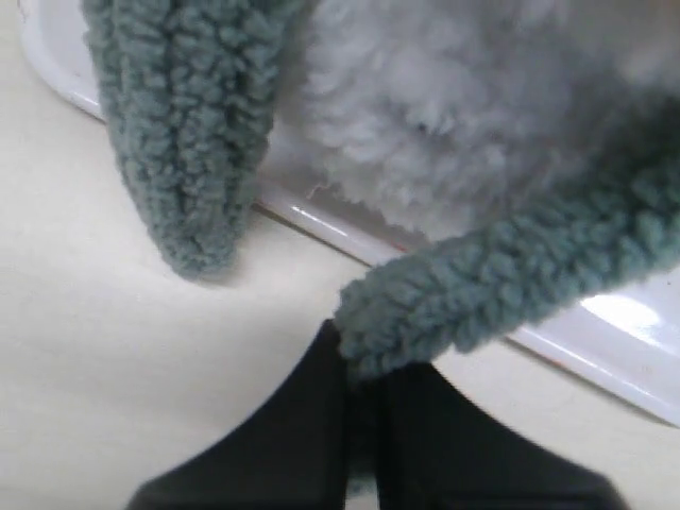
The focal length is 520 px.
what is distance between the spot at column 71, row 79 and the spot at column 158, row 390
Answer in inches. The distance is about 4 in.
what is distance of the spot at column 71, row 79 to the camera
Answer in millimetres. Close to 167 mm.
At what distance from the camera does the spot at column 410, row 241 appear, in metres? Maybe 0.16 m.
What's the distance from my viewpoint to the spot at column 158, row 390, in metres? 0.16 m, roughly.
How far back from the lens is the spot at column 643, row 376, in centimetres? 17 cm, roughly.
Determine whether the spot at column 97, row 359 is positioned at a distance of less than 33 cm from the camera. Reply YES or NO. YES
